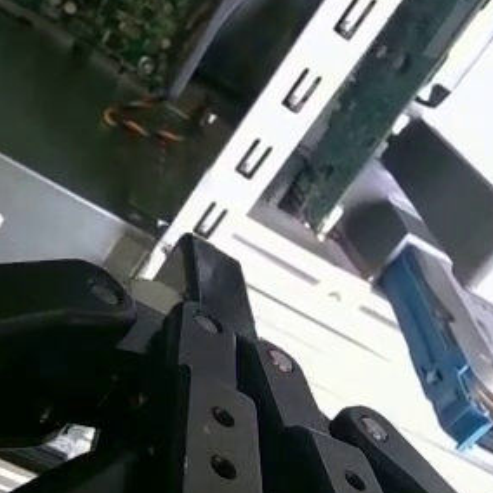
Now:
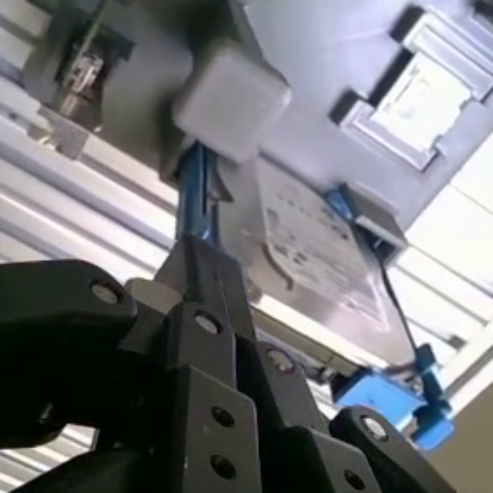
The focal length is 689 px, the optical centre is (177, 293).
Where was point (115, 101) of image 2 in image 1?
hidden
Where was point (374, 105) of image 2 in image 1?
out of view
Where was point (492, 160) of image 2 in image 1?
out of view
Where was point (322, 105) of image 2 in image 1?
out of view
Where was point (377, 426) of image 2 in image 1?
on the gripper
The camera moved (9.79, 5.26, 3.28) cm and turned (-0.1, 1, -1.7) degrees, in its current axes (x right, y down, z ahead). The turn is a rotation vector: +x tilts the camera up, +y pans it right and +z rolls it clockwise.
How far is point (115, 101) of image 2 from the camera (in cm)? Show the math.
Match in image 1: hidden, so can't triangulate
Estimated depth ≈ 34.5 cm
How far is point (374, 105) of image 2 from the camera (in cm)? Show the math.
Match in image 1: out of view, so can't triangulate
Estimated depth ≈ 34.1 cm
